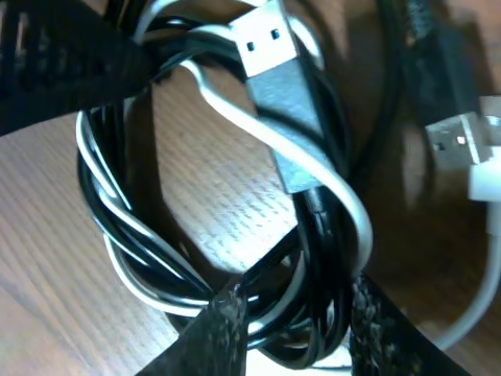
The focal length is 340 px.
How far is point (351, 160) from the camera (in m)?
0.100
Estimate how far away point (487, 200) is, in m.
0.085
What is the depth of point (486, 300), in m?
0.089
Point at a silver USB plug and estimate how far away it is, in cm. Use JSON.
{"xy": [263, 31], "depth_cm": 8.7}
